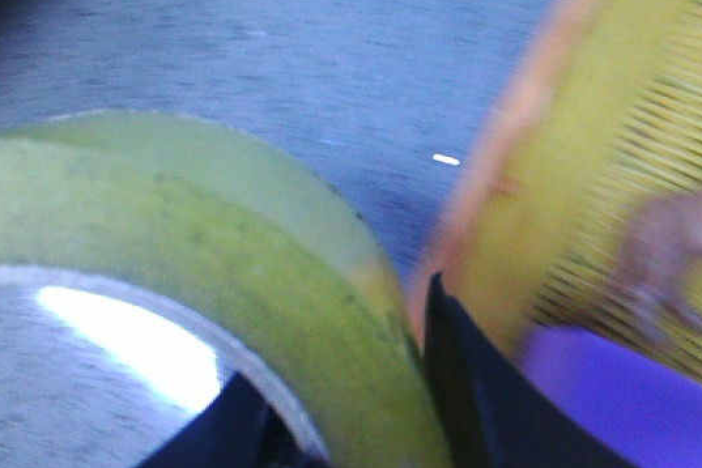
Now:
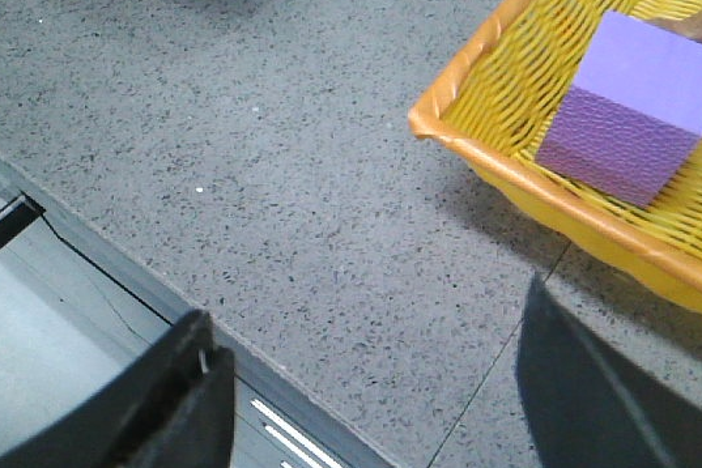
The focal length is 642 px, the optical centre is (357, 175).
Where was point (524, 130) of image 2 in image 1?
hidden
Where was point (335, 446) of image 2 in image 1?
out of view
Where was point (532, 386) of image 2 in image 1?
on the gripper
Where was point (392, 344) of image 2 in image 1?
out of view
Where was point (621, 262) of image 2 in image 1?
out of view
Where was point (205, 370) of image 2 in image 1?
on the gripper
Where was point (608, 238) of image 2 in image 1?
out of view
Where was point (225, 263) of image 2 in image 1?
out of view
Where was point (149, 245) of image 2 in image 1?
out of view
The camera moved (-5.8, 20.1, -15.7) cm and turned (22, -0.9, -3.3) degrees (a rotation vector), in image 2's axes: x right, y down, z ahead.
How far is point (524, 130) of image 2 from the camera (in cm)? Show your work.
In image 1: hidden, so can't triangulate
Depth ≈ 34.8 cm
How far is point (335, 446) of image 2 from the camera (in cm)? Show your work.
In image 1: out of view, so can't triangulate
Depth ≈ 32.1 cm
